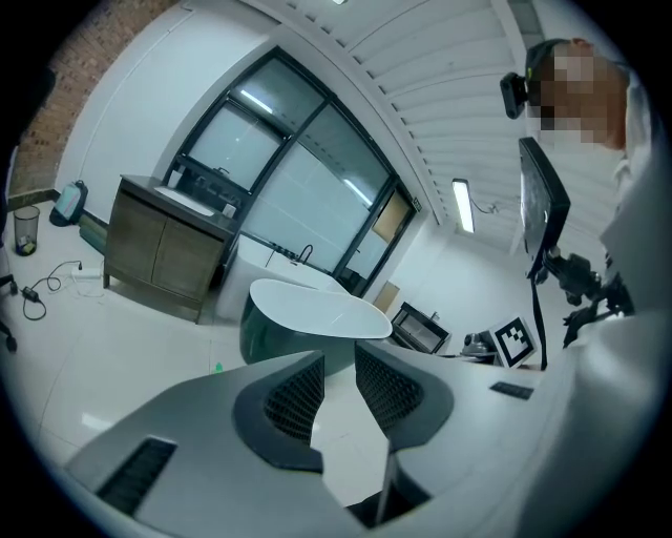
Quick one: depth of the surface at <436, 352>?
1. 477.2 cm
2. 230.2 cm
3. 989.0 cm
2
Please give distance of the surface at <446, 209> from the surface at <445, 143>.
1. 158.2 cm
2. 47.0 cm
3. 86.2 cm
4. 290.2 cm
1
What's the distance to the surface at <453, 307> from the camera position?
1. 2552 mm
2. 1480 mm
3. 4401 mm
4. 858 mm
1
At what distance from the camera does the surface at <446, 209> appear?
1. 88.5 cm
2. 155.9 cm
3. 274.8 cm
3
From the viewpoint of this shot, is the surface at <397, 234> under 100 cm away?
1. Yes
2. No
2
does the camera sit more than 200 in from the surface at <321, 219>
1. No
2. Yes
1
